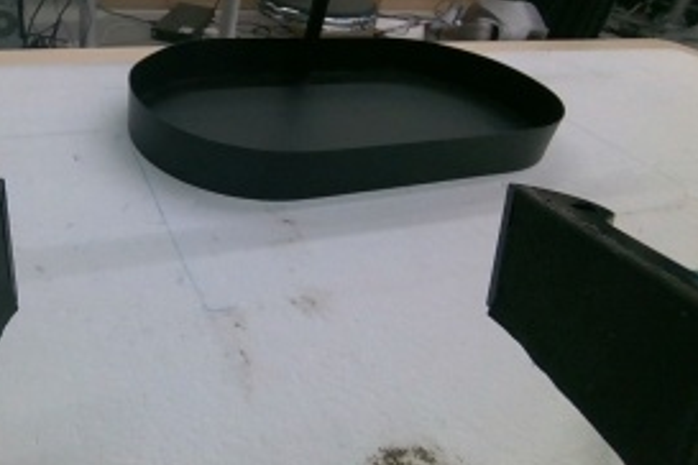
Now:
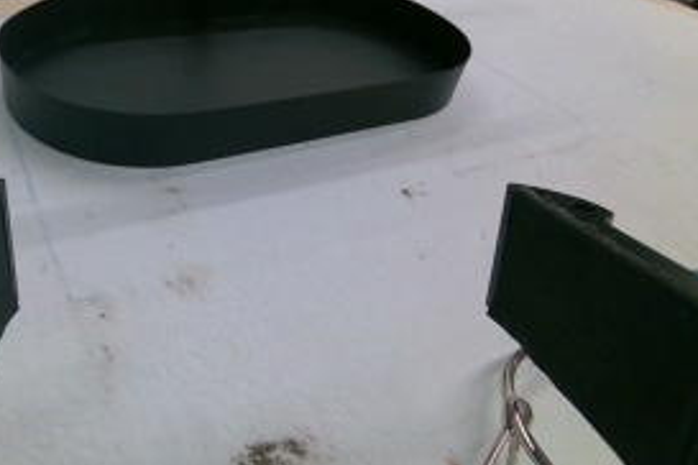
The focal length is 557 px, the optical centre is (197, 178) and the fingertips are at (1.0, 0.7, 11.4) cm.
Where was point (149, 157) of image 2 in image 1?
[263, 190]
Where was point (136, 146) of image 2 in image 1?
[252, 180]
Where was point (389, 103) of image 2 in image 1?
[484, 155]
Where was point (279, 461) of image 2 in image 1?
out of view
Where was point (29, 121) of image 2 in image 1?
[155, 153]
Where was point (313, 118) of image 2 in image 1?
[415, 164]
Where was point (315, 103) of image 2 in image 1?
[419, 150]
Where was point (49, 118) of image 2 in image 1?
[174, 151]
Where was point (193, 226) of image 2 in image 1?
[310, 253]
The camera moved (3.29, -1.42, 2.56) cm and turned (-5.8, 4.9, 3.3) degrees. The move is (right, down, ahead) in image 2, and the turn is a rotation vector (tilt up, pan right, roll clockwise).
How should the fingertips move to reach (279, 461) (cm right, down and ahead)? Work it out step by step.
Same point in image 1: out of view, so can't triangulate
Depth ≈ 16.4 cm
Right of the camera = (x - centre x) * depth / focal length = (279 - 197) * 16.4 / 557 = 2.4 cm
Down from the camera = (y - centre y) * depth / focal length = (461 - 178) * 16.4 / 557 = 8.3 cm
From the fingertips = (right, down, depth) - fingertips = (2.4, 8.3, 16.4) - (1.0, 0.7, 11.4) = (1.4, 7.6, 5.0) cm
Between the fingers? no
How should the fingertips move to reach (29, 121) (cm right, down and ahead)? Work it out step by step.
Same point in image 1: (155, 153)
Lens distortion: small
With the camera's turn undone = (155, 153) rotated by (5.8, -4.9, -3.3) degrees = (103, 99)
Disparity in x = 103 - 29 = 74 px
Pixels from centre = 103 - 197 = -94 px
Depth = (focal length * move right - pixels from centre * move ahead) / disparity = (557 * 3.29 - (-94) * 2.56) / 74 = (1832.53 - (-240.64)) / 74 = 2073.17 / 74 = 28.0 cm
Right of the camera = (x - centre x) * depth / focal length = (29 - 197) * 28.0 / 557 = -8.4 cm
Down from the camera = (y - centre y) * depth / focal length = (121 - 178) * 28.0 / 557 = -2.9 cm
From the fingertips = (right, down, depth) - fingertips = (-8.4, -2.9, 28.0) - (1.0, 0.7, 11.4) = (-9.4, -3.6, 16.6) cm
Between the fingers? no
